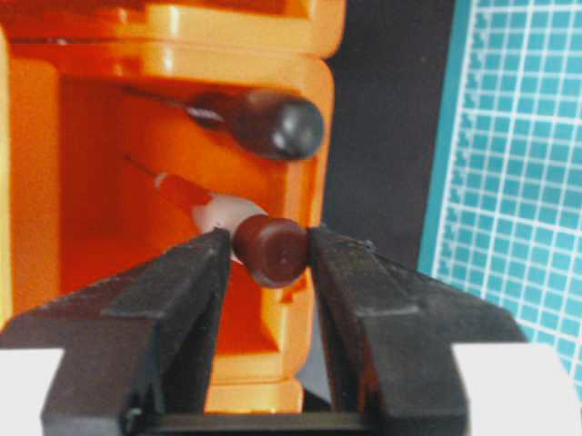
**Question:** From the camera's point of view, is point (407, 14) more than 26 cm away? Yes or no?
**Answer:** yes

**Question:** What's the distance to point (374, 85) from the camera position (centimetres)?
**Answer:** The depth is 35.0 cm.

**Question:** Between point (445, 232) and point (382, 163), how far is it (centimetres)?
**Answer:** Somewhere around 5.9 cm.

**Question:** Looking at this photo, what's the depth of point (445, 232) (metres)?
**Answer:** 0.321 m, roughly.

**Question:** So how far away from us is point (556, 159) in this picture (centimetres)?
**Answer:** Maybe 27.4 cm.

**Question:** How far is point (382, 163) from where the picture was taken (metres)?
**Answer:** Looks like 0.350 m.

